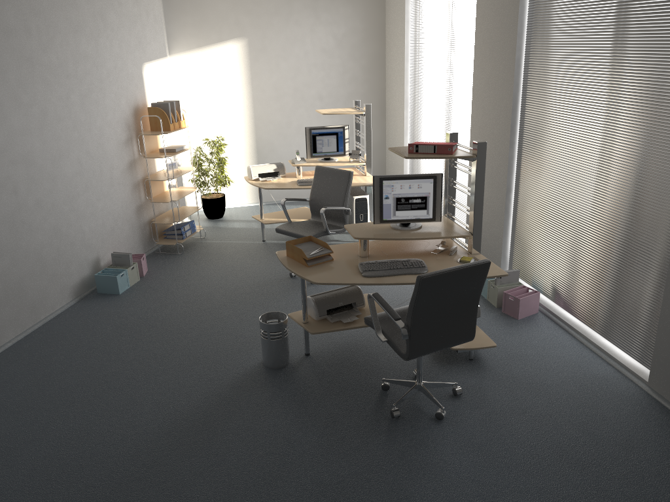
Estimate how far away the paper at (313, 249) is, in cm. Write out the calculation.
Endpoints: (294, 246), (332, 252)
Actual size ≈ 28.5 cm
Apparent size = √((332 - 294)² + (252 - 246)²) = 38 px
Focal length ≈ 580 px
Distance = focal length · actual size / apparent size = 580 · 28.5 / 38 = 435.0 cm
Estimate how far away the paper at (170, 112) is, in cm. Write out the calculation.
Endpoints: (165, 101), (171, 123)
Actual size ≈ 26.2 cm
Apparent size = √((171 - 165)² + (123 - 101)²) = 23 px
Distance = focal length · actual size / apparent size = 580 · 26.2 / 23 = 660.7 cm
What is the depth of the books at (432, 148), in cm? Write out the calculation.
Endpoints: (408, 148), (457, 148)
Actual size ≈ 36.1 cm
Apparent size = 457 - 408 = 49 px
Distance = focal length · actual size / apparent size = 580 · 36.1 / 49 = 427.3 cm
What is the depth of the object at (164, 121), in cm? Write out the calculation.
Endpoints: (149, 124), (174, 124)
Actual size ≈ 27.1 cm
Apparent size = 174 - 149 = 25 px
Distance = focal length · actual size / apparent size = 580 · 27.1 / 25 = 628.7 cm
